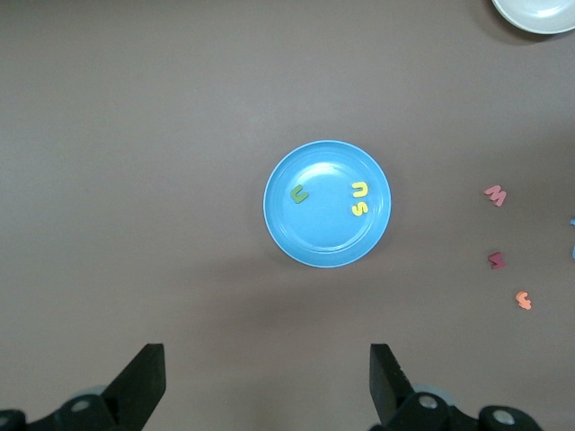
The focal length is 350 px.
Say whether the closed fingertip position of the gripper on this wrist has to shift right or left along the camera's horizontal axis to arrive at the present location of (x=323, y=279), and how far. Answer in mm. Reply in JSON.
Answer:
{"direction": "right", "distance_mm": 66}

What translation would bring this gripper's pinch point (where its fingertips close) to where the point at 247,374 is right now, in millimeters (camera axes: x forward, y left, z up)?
(431, 63, -205)

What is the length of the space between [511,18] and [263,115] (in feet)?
1.300

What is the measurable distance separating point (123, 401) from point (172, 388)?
0.554m

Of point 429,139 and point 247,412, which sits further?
point 247,412

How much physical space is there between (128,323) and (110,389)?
0.524m

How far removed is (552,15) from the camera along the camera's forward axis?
52.3 cm

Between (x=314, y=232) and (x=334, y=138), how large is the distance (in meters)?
0.151

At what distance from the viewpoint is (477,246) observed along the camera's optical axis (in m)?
0.574

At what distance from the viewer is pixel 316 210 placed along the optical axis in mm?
557

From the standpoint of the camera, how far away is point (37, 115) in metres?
0.534

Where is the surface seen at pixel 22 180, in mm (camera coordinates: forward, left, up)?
(547, 425, 63)

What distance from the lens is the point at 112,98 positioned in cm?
53.3

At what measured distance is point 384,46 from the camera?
530 mm

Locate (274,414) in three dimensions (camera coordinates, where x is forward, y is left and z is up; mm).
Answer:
(606, 28, -341)

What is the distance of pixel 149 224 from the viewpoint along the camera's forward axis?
56.0cm

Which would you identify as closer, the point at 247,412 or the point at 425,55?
the point at 425,55

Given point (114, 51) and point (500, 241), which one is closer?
point (114, 51)

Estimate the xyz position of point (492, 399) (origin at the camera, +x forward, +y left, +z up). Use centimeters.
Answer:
(60.9, -35.7, -31.7)

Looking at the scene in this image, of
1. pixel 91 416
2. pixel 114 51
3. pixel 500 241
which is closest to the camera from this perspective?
pixel 91 416

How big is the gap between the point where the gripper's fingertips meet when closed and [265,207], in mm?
379

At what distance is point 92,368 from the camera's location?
1.933 ft

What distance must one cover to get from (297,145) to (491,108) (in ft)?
1.024

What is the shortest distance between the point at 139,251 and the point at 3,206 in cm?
22.6

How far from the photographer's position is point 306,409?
1.986ft

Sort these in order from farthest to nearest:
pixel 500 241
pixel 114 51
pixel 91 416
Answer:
pixel 500 241, pixel 114 51, pixel 91 416

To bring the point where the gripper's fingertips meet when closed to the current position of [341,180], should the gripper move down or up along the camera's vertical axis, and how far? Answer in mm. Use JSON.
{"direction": "up", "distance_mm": 125}
